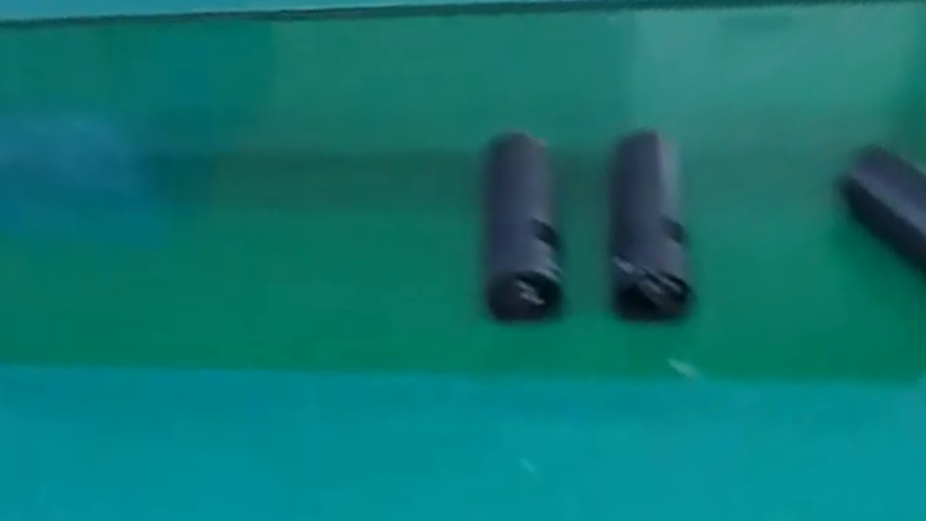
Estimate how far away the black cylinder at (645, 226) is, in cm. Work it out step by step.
Opposite edges: (637, 133), (655, 321)
Real size ≈ 14.3 cm
Apparent size = sqrt((655 - 637)^2 + (321 - 133)^2) = 189 px
Focal length ≈ 930 px
Distance from the camera = focal length * real size / apparent size = 930 * 14.3 / 189 = 70.4 cm
